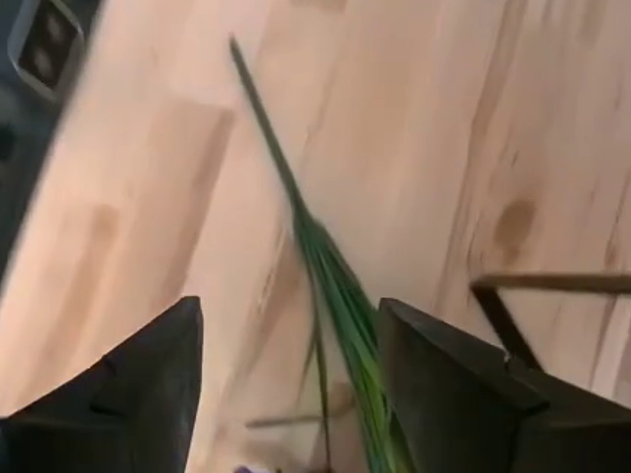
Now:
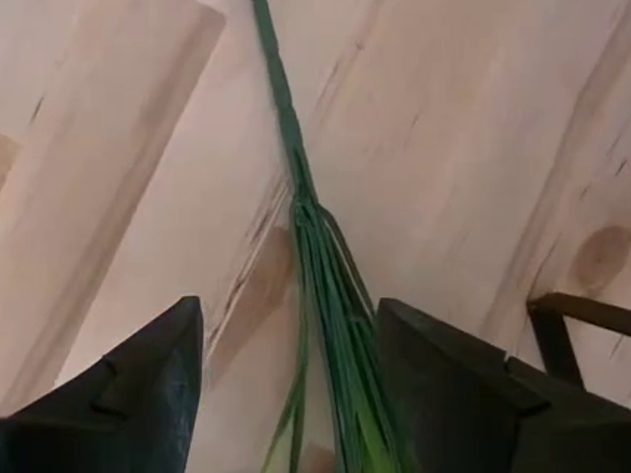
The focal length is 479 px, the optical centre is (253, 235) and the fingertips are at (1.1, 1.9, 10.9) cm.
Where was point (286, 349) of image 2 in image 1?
[306, 316]
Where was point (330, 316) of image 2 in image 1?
[331, 292]
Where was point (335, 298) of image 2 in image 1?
[332, 280]
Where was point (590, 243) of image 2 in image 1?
[504, 217]
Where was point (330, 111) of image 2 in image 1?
[310, 160]
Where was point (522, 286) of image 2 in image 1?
[461, 259]
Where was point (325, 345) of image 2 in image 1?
[331, 311]
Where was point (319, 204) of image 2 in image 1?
[312, 218]
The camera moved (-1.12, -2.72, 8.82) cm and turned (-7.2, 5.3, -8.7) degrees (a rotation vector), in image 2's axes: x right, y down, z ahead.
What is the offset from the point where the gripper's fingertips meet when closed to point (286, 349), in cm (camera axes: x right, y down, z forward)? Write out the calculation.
In image 1: (306, 316)
Lens distortion: small
Without the rotation = (306, 316) rotated by (7.2, -5.3, 8.7) degrees = (253, 259)
Shift in y = 259 - 349 = -90 px
Pixels from centre = 259 - 235 = 24 px
Depth = (focal length × move down - pixels from centre × move ahead) / shift = (479 × (-2.72) - 24 × 8.82) / (-90) = (-1302.88 - 211.68) / (-90) = -1514.56 / (-90) = 16.8 cm
Right of the camera = (x - centre x) × depth / focal length = (286 - 253) × 16.8 / 479 = 1.2 cm
Down from the camera = (y - centre y) × depth / focal length = (349 - 235) × 16.8 / 479 = 4.0 cm
Offset = (right, down, depth) - fingertips = (1.2, 4.0, 16.8) - (1.1, 1.9, 10.9) = (0.1, 2.1, 5.9) cm
Would closing now pinch that exact spot? no
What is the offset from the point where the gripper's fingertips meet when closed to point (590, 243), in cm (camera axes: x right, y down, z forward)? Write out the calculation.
In image 1: (504, 217)
Lens distortion: small
Without the rotation = (504, 217) rotated by (7.2, -5.3, 8.7) degrees = (456, 192)
Shift in x = 456 - 590 = -134 px
Pixels from centre = 456 - 253 = 203 px
Depth = (focal length × move right - pixels from centre × move ahead) / shift = (479 × (-1.12) - 203 × 8.82) / (-134) = (-536.48 - 1790.46) / (-134) = -2326.94 / (-134) = 17.4 cm
Right of the camera ≈ 12.4 cm
Down from the camera ≈ 0.3 cm
Offset = (right, down, depth) - fingertips = (12.4, 0.3, 17.4) - (1.1, 1.9, 10.9) = (11.3, -1.6, 6.5) cm
Would closing now pinch that exact spot? no
